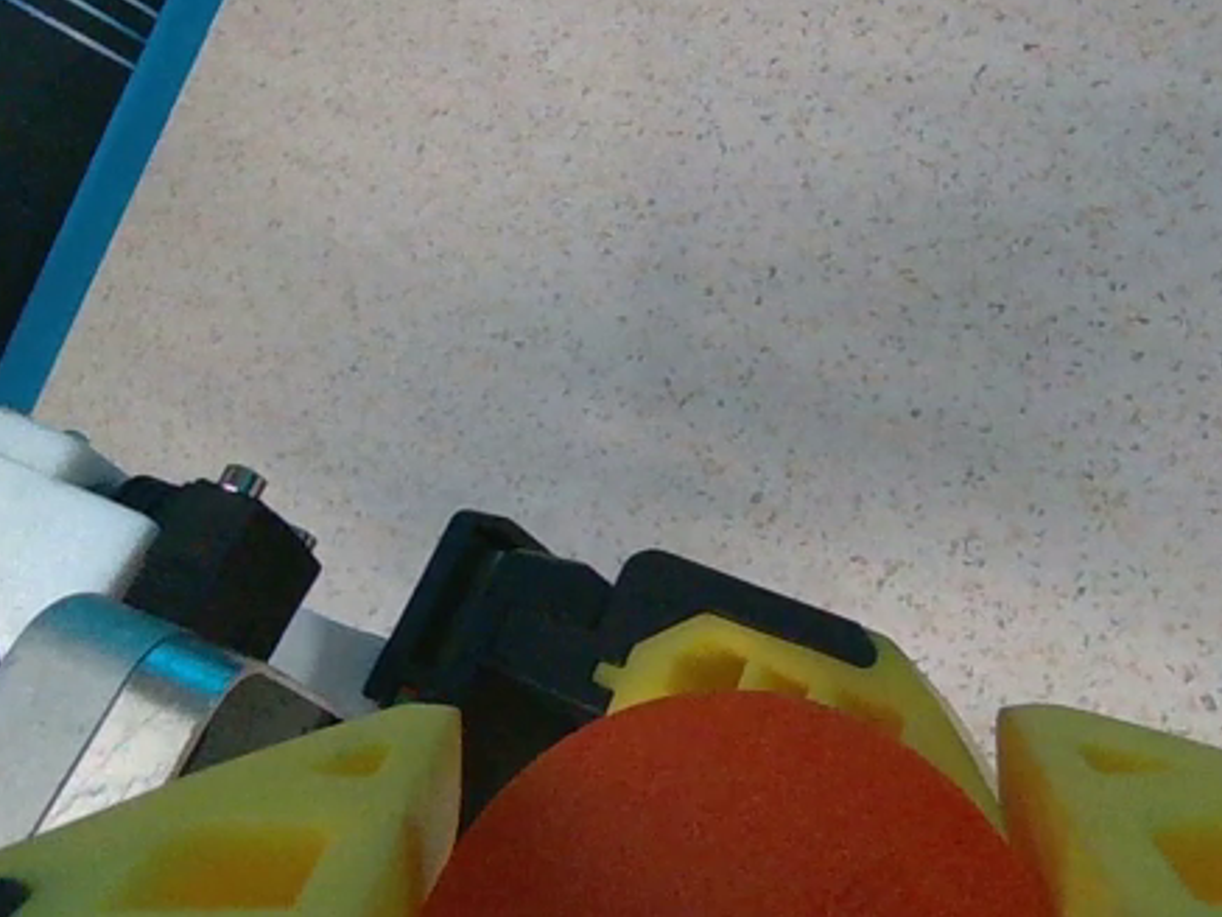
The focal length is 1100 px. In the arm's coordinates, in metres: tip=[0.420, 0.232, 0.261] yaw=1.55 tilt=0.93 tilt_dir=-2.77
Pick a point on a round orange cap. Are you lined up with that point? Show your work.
Round orange cap: at (731, 859)
Where the gripper would land if it went straight down: (736, 758)
Offset right in the picture ≈ 0.006 m
Offset up in the picture ≈ -0.007 m
Picture right, in the arm's axes = (cos(yaw), sin(yaw)) = (cos(1.55), sin(1.55)) = (0.021, 1.000)
Picture up, in the arm's axes = (-sin(yaw), cos(yaw)) = (-1.000, 0.021)
Move = offset right · picture right + offset up · picture up = 0.006 · (0.021, 1.000) + (-0.007) · (-1.000, 0.021) = (0.007, 0.006) m
New position = tip + move = (0.420, 0.232) + (0.007, 0.006) = (0.427, 0.238) m
Distance to move = √(0.007² + 0.006²) = 0.009 m
Lined up (within 0.02 m)? 0.009 < 0.02, so yes
